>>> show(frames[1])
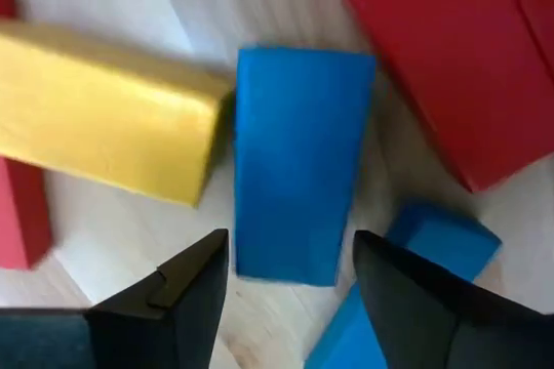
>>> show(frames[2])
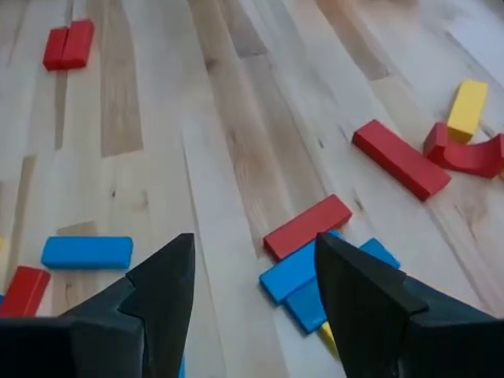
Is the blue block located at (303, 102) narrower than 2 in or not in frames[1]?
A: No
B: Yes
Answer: B
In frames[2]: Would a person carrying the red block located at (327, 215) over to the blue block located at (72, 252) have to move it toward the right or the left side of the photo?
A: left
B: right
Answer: A
